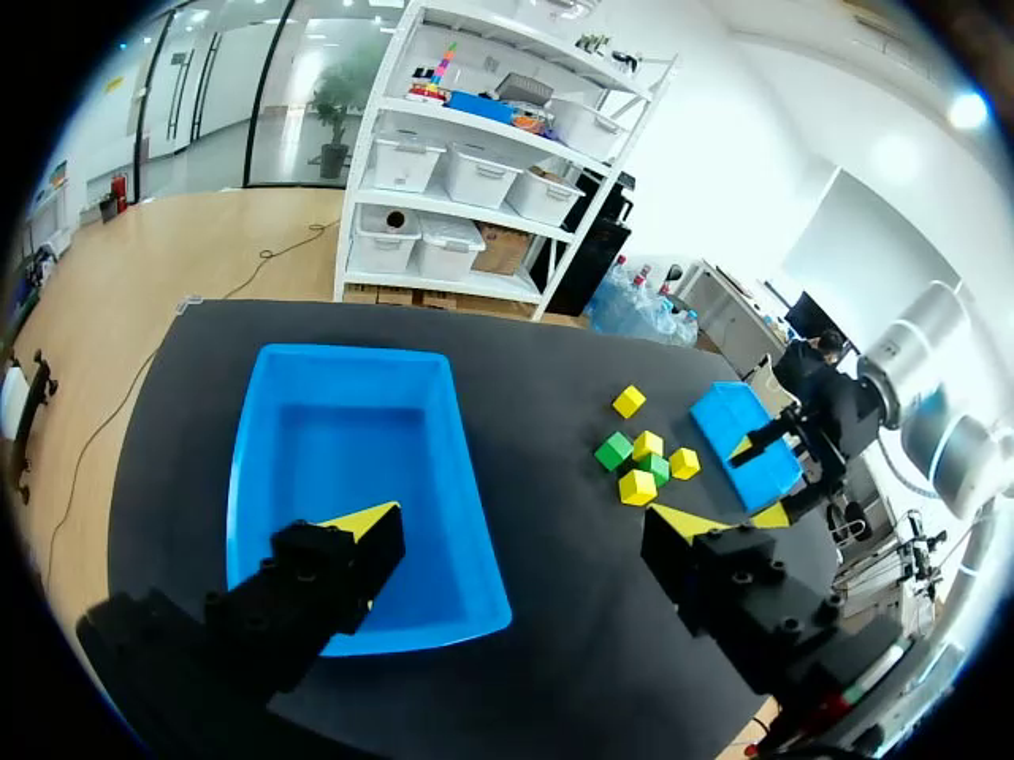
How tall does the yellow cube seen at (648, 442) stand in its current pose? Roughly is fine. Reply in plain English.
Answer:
It's 29 millimeters tall.
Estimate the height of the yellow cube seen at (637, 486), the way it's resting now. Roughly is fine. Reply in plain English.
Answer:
It stands 29 millimeters high.
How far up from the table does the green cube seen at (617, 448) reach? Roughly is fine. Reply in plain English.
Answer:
It's 27 millimeters tall.
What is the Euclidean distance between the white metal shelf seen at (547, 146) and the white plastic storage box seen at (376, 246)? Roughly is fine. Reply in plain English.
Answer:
Around 859 millimeters.
